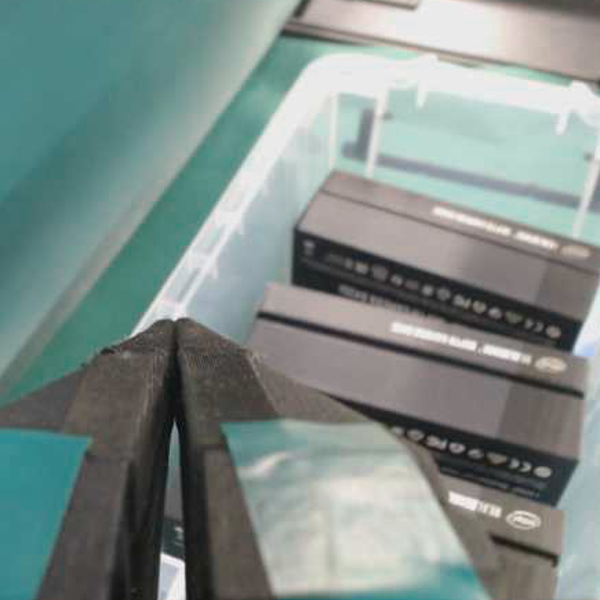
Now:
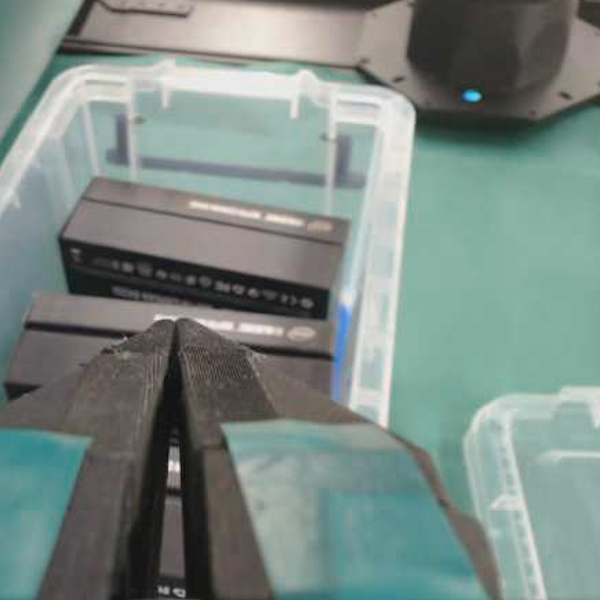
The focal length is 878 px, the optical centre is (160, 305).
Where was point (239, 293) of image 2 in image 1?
[479, 311]
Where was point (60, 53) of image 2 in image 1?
[282, 35]
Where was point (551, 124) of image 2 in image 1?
out of view
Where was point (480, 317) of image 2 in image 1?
out of view
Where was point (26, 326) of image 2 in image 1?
[258, 315]
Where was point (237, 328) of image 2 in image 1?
[480, 350]
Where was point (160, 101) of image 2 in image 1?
[414, 99]
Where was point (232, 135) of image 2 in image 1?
[485, 144]
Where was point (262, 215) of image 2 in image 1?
[512, 232]
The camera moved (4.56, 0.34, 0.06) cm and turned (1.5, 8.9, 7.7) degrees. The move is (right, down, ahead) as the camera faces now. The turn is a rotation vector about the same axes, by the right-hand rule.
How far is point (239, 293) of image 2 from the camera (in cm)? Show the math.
In image 1: (479, 311)
Lens distortion: small
Without the rotation = (479, 311) rotated by (-1.5, -8.9, -7.7) degrees = (332, 301)
Parallax in x = 332 - 239 = 93 px
Pixels from centre = 332 - 160 = 172 px
Depth = (focal length · move right - pixels from centre · move ahead) / parallax = (878 · 4.56 - 172 · 0.06) / 93 = (4003.68 - 10.32) / 93 = 3993.36 / 93 = 42.9 cm
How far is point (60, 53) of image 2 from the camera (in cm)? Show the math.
In image 1: (282, 35)
Lens distortion: small
Without the rotation = (282, 35) rotated by (-1.5, -8.9, -7.7) degrees = (110, 57)
Parallax in x = 110 - 60 = 50 px
Pixels from centre = 110 - 160 = -50 px
Depth = (focal length · move right - pixels from centre · move ahead) / parallax = (878 · 4.56 - (-50) · 0.06) / 50 = (4003.68 - (-3)) / 50 = 4006.68 / 50 = 80.1 cm
